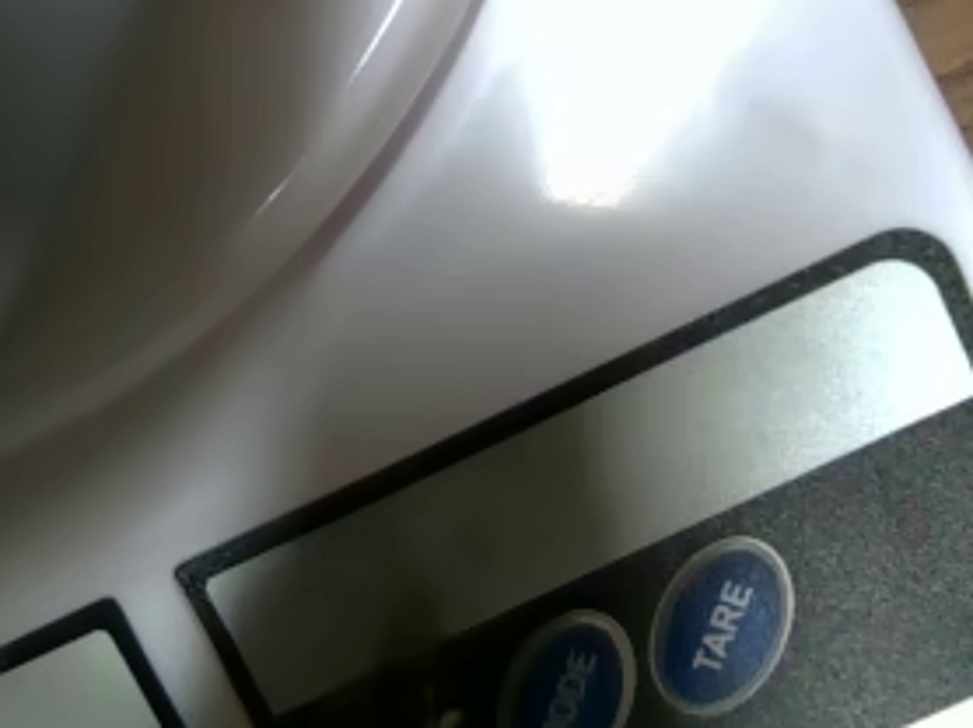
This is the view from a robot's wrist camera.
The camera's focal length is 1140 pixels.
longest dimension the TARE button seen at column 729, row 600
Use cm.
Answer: 1.6cm.
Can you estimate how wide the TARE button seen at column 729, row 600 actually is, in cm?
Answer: 1.1cm.
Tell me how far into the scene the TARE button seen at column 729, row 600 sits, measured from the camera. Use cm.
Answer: 9.4cm.
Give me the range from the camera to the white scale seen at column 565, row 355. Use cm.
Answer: 9.2cm.
